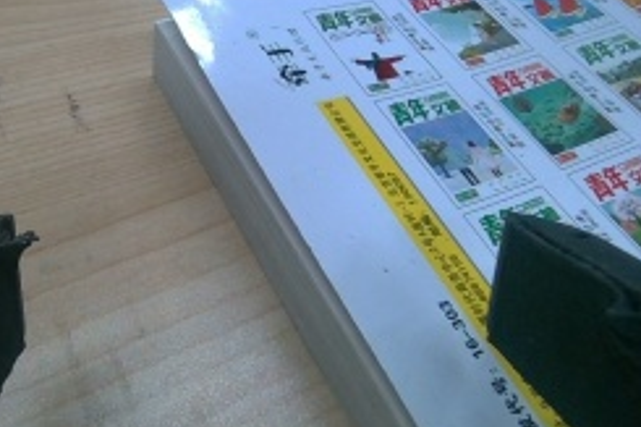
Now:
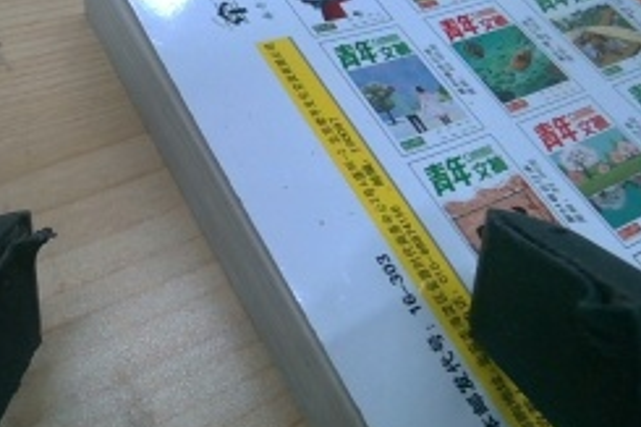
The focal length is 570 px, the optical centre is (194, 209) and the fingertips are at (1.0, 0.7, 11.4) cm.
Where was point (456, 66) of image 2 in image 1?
[505, 121]
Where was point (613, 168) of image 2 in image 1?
out of view
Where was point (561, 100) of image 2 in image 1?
[611, 151]
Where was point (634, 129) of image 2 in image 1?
out of view
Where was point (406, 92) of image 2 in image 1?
[458, 147]
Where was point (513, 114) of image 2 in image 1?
[563, 166]
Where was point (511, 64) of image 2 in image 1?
[559, 117]
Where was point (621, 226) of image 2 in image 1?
out of view
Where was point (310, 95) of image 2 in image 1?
[368, 151]
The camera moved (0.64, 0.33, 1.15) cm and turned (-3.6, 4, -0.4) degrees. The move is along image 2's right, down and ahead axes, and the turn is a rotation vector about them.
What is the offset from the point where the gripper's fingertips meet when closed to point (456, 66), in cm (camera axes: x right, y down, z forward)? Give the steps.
In image 1: (505, 121)
Lens distortion: small
Without the rotation = (505, 121) rotated by (3.6, -4, 0.4) degrees = (459, 90)
Disparity in y = 90 - 66 = 24 px
Pixels from centre = 90 - 209 = -119 px
Depth = (focal length * move down - pixels from centre * move ahead) / disparity = (570 * 0.33 - (-119) * 1.15) / 24 = (188.1 - (-136.85)) / 24 = 324.95 / 24 = 13.5 cm
Right of the camera = (x - centre x) * depth / focal length = (456 - 194) * 13.5 / 570 = 6.2 cm
Down from the camera = (y - centre y) * depth / focal length = (66 - 209) * 13.5 / 570 = -3.4 cm
Offset = (right, down, depth) - fingertips = (6.2, -3.4, 13.5) - (1.0, 0.7, 11.4) = (5.2, -4.1, 2.1) cm
Would the fingertips close on that exact spot? no
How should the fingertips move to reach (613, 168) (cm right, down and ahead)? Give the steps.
In image 1: out of view, so can't triangulate
Estimated depth: about 12.8 cm
Right of the camera = (x - centre x) * depth / focal length = (613 - 194) * 12.8 / 570 = 9.4 cm
Down from the camera = (y - centre y) * depth / focal length = (168 - 209) * 12.8 / 570 = -0.9 cm
Offset = (right, down, depth) - fingertips = (9.4, -0.9, 12.8) - (1.0, 0.7, 11.4) = (8.4, -1.6, 1.4) cm
Would the fingertips close on that exact spot? no
